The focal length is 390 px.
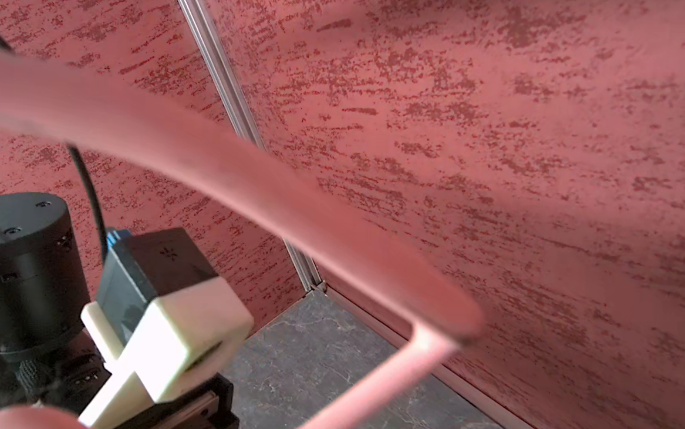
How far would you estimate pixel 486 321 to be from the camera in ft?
1.612

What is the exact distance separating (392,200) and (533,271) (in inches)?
7.02

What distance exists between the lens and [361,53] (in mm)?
424

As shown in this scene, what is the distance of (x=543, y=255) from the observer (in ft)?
1.225

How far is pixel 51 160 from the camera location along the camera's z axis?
0.593 m

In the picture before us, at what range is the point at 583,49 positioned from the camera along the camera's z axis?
27.1 centimetres

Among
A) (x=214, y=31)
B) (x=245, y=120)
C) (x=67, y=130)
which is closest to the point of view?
(x=67, y=130)

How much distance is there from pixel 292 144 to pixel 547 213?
422 millimetres

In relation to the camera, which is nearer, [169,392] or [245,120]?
[169,392]

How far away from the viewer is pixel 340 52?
0.449 metres

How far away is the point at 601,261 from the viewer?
1.091ft

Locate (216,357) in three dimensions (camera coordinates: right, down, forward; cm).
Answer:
(-4.5, 4.7, 13.0)

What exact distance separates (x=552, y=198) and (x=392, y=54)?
17.7 cm

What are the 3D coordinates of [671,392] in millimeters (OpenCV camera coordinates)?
(248, 131, 346)

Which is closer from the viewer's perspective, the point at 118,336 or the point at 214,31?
the point at 118,336

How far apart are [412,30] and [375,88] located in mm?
82

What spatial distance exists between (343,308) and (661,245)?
0.570 meters

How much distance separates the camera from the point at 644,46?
0.816ft

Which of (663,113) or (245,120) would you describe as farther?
(245,120)

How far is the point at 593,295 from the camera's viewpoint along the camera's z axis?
1.166 feet

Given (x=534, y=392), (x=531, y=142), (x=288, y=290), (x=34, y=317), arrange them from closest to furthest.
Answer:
(x=34, y=317) < (x=531, y=142) < (x=534, y=392) < (x=288, y=290)

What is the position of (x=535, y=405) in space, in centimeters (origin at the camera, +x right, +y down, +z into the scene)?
(22.5, 21.6, 50.6)

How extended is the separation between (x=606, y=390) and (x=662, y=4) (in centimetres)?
30.5
